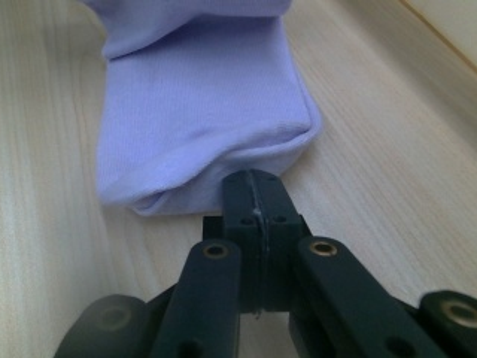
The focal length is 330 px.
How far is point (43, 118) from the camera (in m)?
0.142
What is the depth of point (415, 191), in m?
0.114
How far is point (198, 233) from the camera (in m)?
0.112
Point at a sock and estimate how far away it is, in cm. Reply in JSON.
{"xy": [210, 115], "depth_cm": 10.5}
